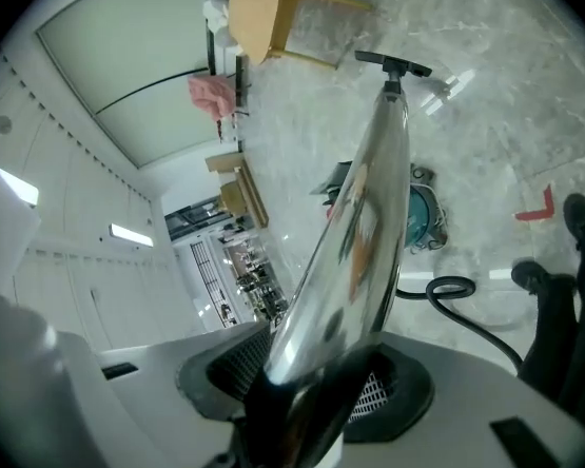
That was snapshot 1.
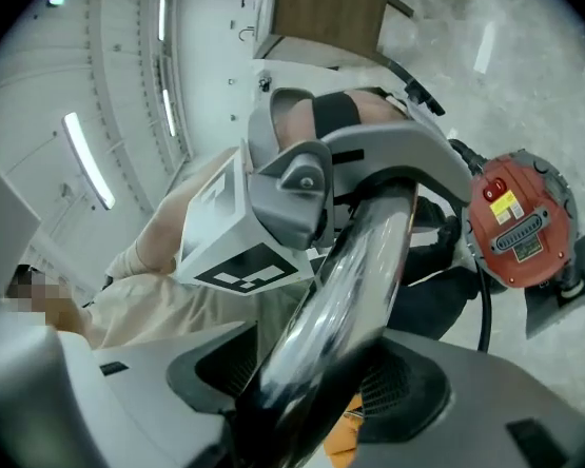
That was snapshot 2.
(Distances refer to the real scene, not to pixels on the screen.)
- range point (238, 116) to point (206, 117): 101 centimetres
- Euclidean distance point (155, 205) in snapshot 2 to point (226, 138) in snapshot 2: 321 centimetres
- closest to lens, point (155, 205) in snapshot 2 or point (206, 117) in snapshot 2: point (155, 205) in snapshot 2
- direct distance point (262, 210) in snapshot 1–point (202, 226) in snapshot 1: 550 centimetres
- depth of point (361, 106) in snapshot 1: 70 centimetres
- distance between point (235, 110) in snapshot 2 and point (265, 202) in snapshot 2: 589 centimetres
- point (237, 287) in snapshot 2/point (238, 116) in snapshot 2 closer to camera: point (237, 287) in snapshot 2
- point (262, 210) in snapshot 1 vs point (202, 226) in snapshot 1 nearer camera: point (262, 210) in snapshot 1
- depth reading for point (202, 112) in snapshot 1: 255 centimetres
